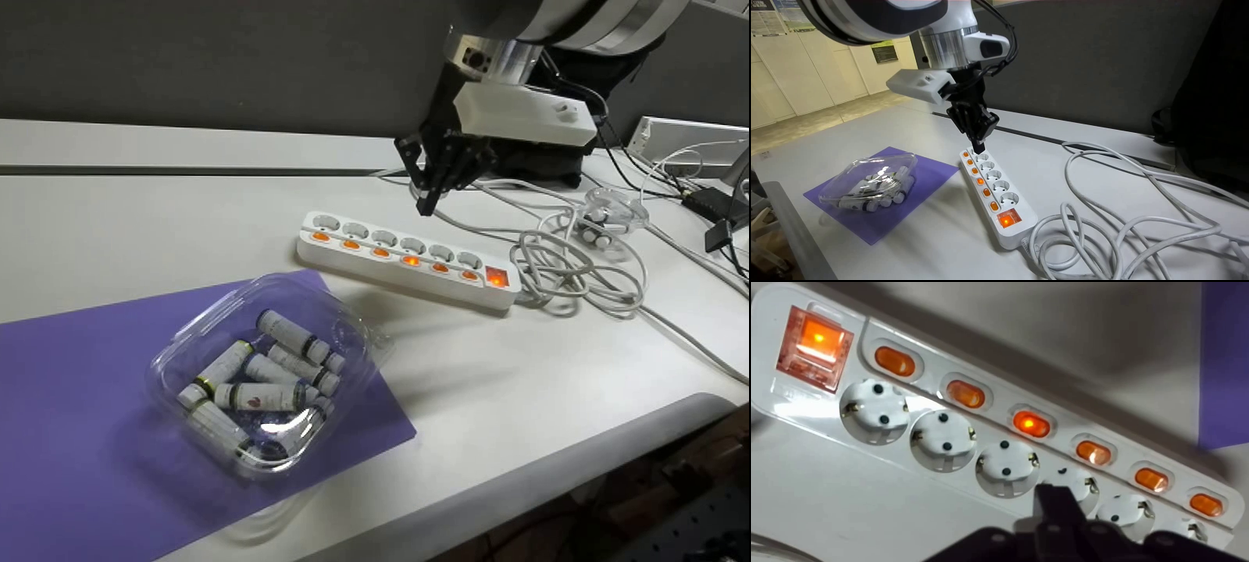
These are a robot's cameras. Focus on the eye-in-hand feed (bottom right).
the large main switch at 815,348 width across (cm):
3
